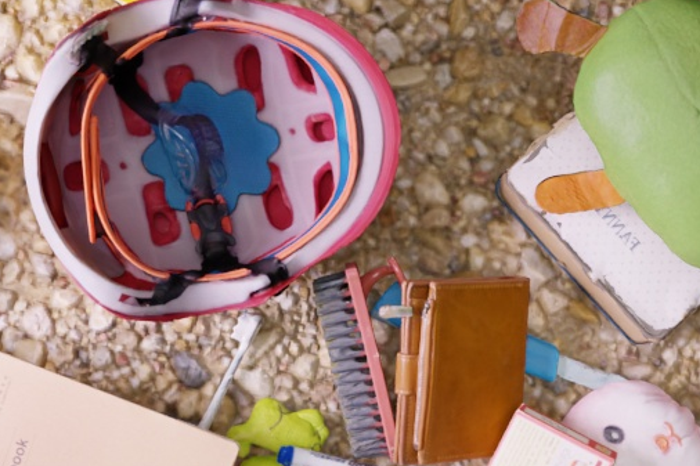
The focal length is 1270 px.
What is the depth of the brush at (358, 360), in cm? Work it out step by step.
Edges: (391, 259), (382, 457)
True size parallel to the image plane ≈ 14.1 cm
Apparent size = sqrt((391 - 382)^2 + (457 - 259)^2) = 198 px
Depth = focal length * true size / apparent size = 1270 * 14.1 / 198 = 90.4 cm
